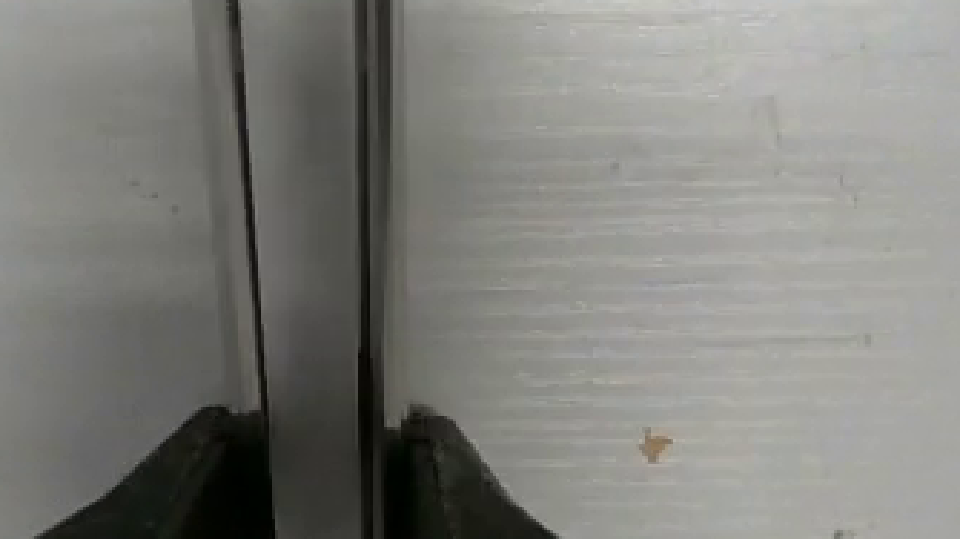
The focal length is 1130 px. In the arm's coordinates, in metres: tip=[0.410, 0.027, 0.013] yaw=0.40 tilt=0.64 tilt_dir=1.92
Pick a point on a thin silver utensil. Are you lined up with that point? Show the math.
Thin silver utensil: at (293, 41)
Spot straight below the gripper: (324, 435)
Error right in the picture ~ -0.003 m
Error up in the picture ~ 0.051 m
Picture right, in the arm's axes = (cos(yaw), sin(yaw)) = (cos(0.40), sin(0.40)) = (0.921, 0.389)
Picture up, in the arm's axes = (-sin(yaw), cos(yaw)) = (-0.389, 0.921)
Move = error right * picture right + error up * picture up = -0.003 * (0.921, 0.389) + 0.051 * (-0.389, 0.921) = (-0.023, 0.046) m
New position = tip + move = (0.410, 0.027) + (-0.023, 0.046) = (0.387, 0.073) m
Distance to move = sqrt((-0.023)**2 + 0.046**2) = 0.051 m
Lined up (within 0.02 m)? 0.051 >= 0.02, so no
